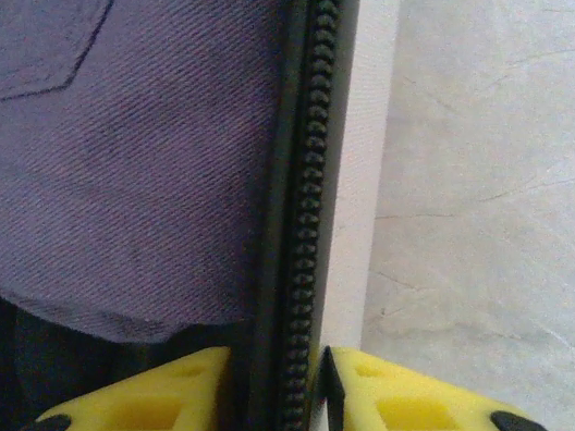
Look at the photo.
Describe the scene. A black, ridged strip that looks like a chunky zip runs from top to bottom near the middle of the view. To its left is purplish-grey woven fabric with a stitched line, and to its right is a pale, lightly marked surface. Two yellow gripper fingers show at the bottom edge.
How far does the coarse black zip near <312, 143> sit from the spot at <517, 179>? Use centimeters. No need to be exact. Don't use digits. ten centimetres
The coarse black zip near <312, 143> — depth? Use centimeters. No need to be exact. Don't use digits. seven centimetres
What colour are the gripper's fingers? The gripper's fingers are yellow.
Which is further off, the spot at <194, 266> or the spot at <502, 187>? the spot at <502, 187>
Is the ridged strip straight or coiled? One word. Straight
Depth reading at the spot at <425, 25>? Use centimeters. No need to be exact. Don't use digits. fifteen centimetres
